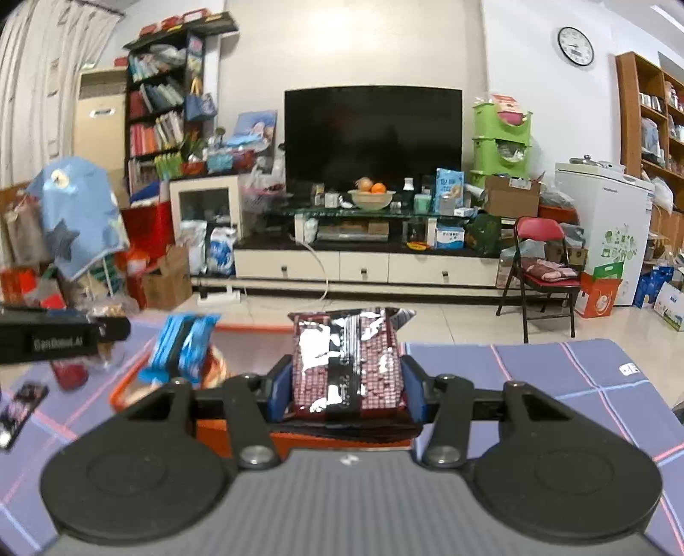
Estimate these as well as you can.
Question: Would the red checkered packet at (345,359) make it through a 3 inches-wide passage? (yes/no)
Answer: Yes.

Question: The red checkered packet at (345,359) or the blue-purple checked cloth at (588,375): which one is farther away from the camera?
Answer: blue-purple checked cloth

